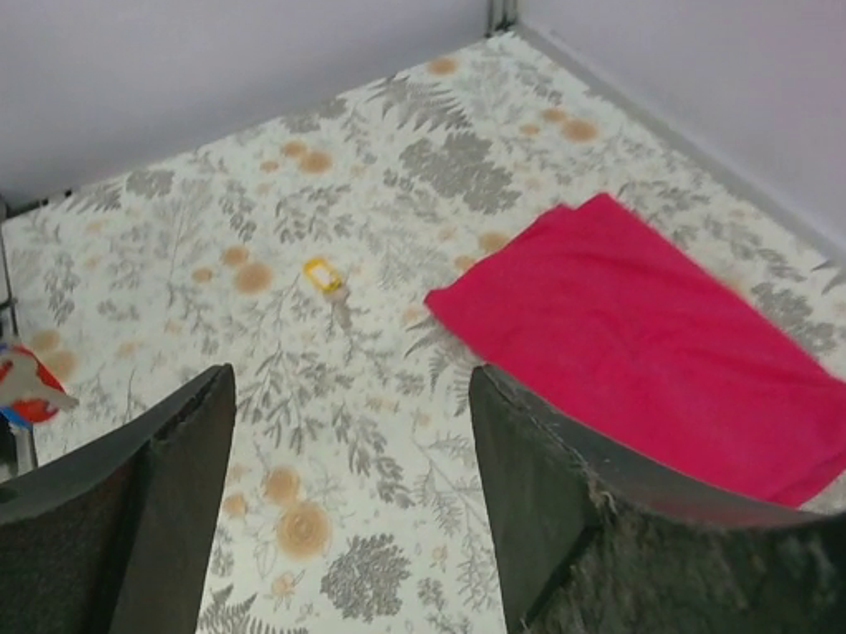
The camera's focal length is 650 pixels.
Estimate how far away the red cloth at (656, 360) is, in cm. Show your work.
Actual size ≈ 30.4 cm
Edges: (505, 247), (823, 486)
Size in the image = √((823 - 505)² + (486 - 247)²) = 398 px
Depth = focal length · actual size / size in the image = 650 · 30.4 / 398 = 49.6 cm
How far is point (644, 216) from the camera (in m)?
0.640
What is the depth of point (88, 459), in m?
0.090
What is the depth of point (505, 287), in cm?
57.8
